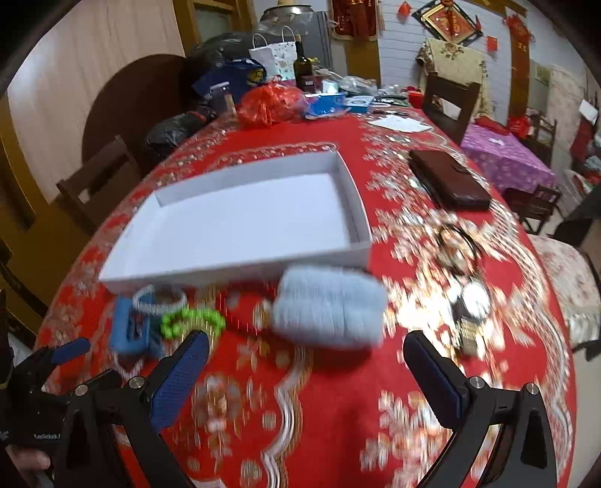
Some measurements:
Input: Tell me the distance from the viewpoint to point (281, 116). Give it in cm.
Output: 59.8 cm from the camera.
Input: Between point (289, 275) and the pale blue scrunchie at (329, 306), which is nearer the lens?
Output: Pretty sure it's the pale blue scrunchie at (329, 306).
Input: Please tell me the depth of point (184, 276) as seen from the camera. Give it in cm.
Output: Its depth is about 21.1 cm.
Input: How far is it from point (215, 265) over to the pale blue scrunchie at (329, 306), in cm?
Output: The distance is about 11.4 cm.
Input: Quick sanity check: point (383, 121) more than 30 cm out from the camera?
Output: Yes
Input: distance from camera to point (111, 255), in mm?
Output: I'd say 250 mm.
